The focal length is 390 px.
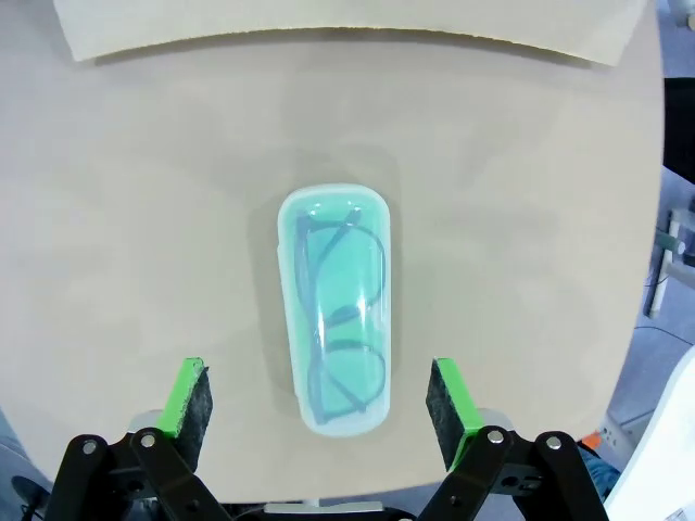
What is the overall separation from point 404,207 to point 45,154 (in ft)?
0.760

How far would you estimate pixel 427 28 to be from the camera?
0.179m

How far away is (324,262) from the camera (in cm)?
20.9

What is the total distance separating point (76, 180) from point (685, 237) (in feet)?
6.445

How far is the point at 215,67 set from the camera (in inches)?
7.42

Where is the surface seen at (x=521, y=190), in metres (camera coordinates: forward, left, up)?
(0.233, -0.112, 0.050)

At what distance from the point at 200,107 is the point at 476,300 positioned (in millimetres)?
211

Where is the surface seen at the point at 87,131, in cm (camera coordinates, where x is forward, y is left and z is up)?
(18.9, 15.6, 8.2)

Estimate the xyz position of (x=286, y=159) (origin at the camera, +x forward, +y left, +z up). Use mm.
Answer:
(211, 35, 61)

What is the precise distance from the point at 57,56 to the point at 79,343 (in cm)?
19.7

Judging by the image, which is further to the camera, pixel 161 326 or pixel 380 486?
pixel 380 486

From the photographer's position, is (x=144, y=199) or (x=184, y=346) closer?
(x=144, y=199)

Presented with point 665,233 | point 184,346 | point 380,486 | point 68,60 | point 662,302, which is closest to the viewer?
point 68,60

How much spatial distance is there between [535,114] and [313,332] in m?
0.193

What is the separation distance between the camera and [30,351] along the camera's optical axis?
0.763ft

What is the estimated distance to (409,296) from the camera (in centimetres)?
25.0

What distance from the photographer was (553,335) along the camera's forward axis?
278 mm

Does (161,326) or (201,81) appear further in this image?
(161,326)

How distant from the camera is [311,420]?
9.59 inches

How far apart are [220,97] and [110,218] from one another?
100mm

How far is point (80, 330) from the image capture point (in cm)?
23.2

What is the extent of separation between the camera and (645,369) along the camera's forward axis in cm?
151.2

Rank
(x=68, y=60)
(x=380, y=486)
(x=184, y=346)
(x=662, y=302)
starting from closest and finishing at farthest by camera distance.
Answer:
1. (x=68, y=60)
2. (x=184, y=346)
3. (x=380, y=486)
4. (x=662, y=302)
